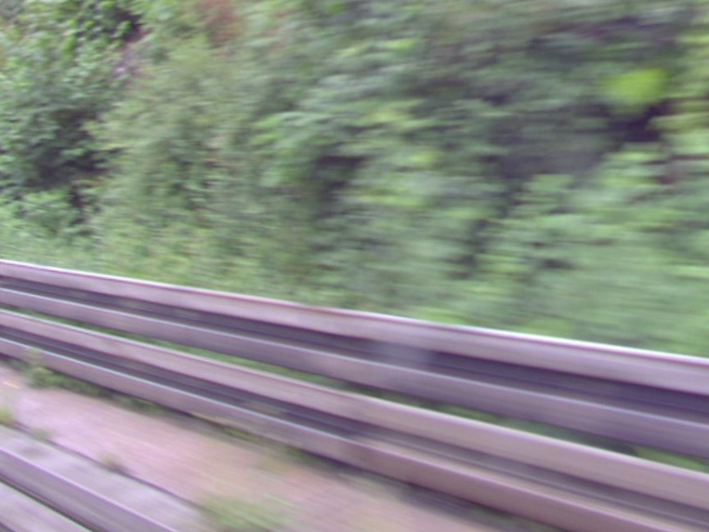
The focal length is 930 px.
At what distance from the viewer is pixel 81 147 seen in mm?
11795

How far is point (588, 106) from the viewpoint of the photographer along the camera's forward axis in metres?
5.52

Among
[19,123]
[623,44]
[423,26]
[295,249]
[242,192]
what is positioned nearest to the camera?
[623,44]

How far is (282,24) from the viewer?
27.4 ft

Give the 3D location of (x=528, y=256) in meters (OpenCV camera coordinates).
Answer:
(0.89, -0.04, 4.68)

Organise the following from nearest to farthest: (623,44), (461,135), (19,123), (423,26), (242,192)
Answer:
1. (623,44)
2. (461,135)
3. (423,26)
4. (242,192)
5. (19,123)

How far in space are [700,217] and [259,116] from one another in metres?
3.77

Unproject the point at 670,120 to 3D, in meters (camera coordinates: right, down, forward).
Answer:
(1.78, -0.79, 5.00)

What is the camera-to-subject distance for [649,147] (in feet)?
14.2

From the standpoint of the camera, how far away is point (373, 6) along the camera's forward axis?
258 inches

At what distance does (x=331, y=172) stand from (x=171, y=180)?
2.62m

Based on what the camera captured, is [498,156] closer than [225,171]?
Yes

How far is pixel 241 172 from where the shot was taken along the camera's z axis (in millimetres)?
8242

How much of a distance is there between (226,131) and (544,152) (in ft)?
11.6

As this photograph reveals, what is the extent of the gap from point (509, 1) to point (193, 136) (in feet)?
13.2

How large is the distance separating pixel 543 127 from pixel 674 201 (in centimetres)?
94

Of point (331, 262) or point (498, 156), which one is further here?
point (331, 262)

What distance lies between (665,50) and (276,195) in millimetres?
3603

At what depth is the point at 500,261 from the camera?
4.58 metres

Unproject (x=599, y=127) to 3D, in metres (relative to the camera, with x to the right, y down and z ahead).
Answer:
(1.54, -0.83, 5.61)

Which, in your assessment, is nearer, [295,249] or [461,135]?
[461,135]

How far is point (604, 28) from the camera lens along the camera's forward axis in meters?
6.29

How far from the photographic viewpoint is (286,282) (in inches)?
283
